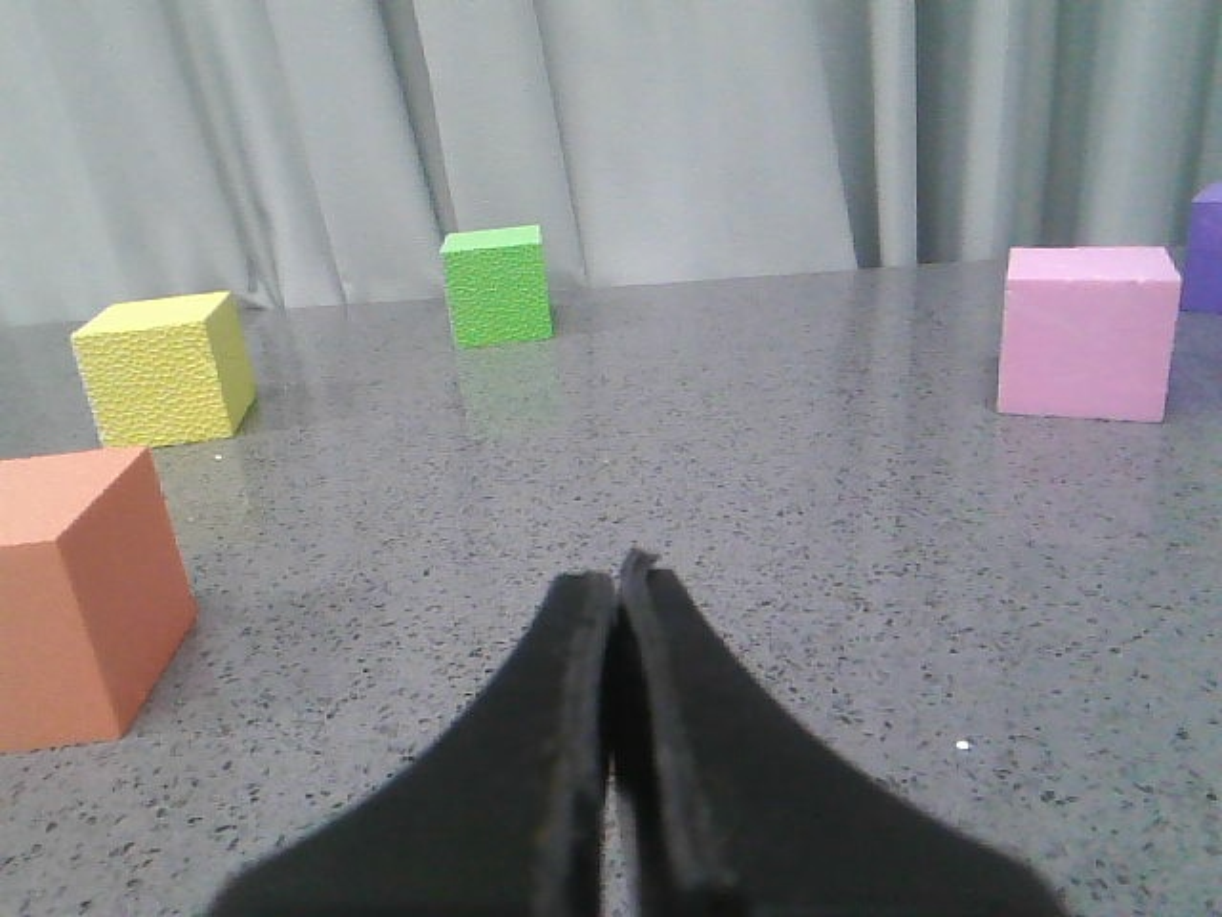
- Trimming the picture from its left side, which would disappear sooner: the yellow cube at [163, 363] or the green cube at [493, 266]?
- The yellow cube.
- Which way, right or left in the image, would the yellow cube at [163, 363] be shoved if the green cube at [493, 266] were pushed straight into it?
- Left.
